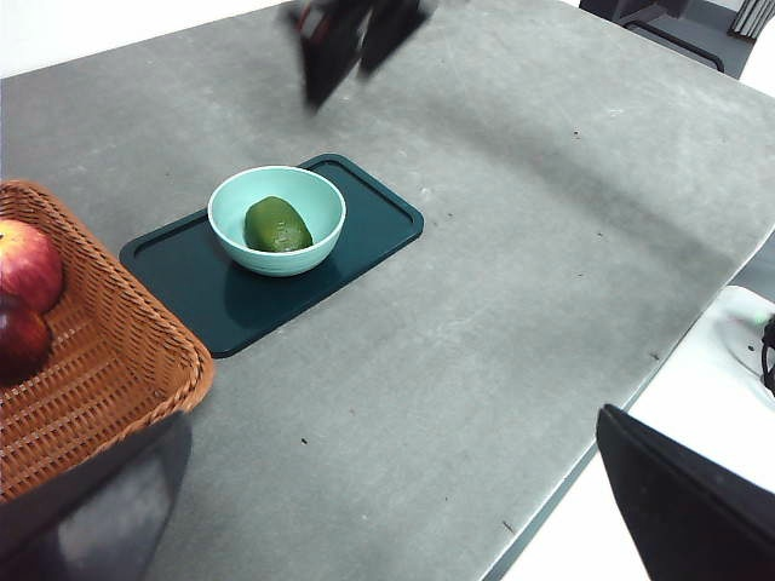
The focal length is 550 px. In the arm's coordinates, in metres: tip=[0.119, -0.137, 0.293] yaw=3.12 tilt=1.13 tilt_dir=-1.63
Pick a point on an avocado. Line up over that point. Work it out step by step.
Avocado: at (277, 226)
Where the gripper would land: below the image
Error right in the image ≈ -0.094 m
Error up in the image ≈ 0.326 m
Image right, in the arm's axes = (cos(yaw), sin(yaw)) = (cos(3.12), sin(3.12)) = (-1.000, 0.022)
Image up, in the arm's axes = (-sin(yaw), cos(yaw)) = (-0.022, -1.000)
Move = error right × image right + error up × image up = -0.094 × (-1.000, 0.022) + 0.326 × (-0.022, -1.000) = (0.087, -0.328) m
New position = tip + move = (0.119, -0.137) + (0.087, -0.328) = (0.206, -0.465) m
Distance to move = √(0.087² + (-0.328)²) = 0.339 m
Lined up before moving (within 0.02 m)? 0.339 ≥ 0.02, so no
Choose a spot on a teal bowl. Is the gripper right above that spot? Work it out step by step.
Teal bowl: at (231, 226)
Where the gripper would land: below the image
Error right in the image ≈ -0.139 m
Error up in the image ≈ 0.340 m
Image right, in the arm's axes = (cos(yaw), sin(yaw)) = (cos(3.12), sin(3.12)) = (-1.000, 0.022)
Image up, in the arm's axes = (-sin(yaw), cos(yaw)) = (-0.022, -1.000)
Move = error right × image right + error up × image up = -0.139 × (-1.000, 0.022) + 0.340 × (-0.022, -1.000) = (0.132, -0.343) m
New position = tip + move = (0.119, -0.137) + (0.132, -0.343) = (0.251, -0.480) m
Distance to move = √(0.132² + (-0.343)²) = 0.368 m
Lined up (within 0.02 m)? 0.368 ≥ 0.02, so no
